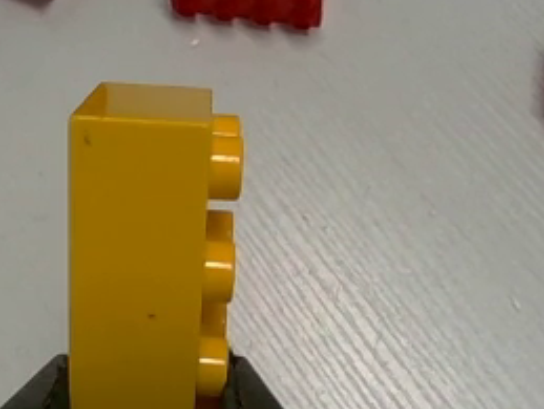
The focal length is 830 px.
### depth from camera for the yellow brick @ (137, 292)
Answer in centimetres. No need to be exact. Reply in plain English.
It's about 12 cm away.

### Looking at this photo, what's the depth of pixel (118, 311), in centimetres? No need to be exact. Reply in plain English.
Maybe 12 cm.

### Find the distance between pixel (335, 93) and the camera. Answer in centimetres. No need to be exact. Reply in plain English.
It's 34 cm away.

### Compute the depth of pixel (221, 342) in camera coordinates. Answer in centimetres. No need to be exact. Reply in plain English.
I'd say 13 cm.

